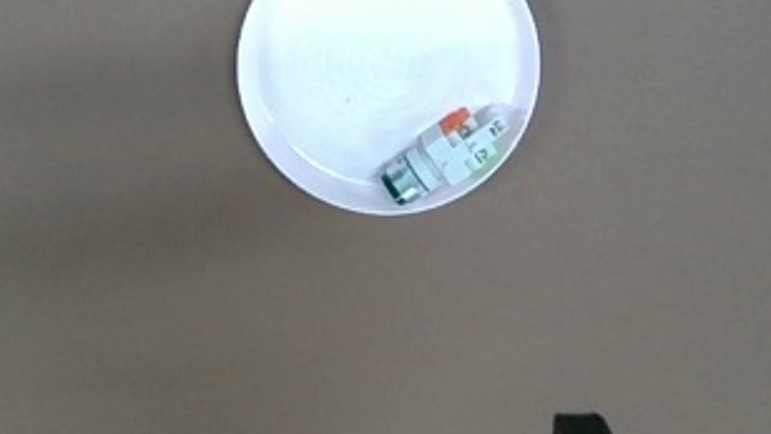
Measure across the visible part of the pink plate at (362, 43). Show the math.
Actual size ≈ 18.6 cm
Edges: (237, 65), (541, 65)
Apparent size = 541 - 237 = 304 px
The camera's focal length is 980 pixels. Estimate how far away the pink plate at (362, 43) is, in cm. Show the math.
Depth = focal length * actual size / apparent size = 980 * 18.6 / 304 = 60.0 cm
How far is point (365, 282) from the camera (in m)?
0.634
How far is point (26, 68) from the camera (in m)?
0.616
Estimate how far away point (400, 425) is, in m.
0.651
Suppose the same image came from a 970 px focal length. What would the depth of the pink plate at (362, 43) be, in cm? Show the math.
Depth = focal length * actual size / apparent size = 970 * 18.6 / 304 = 59.3 cm
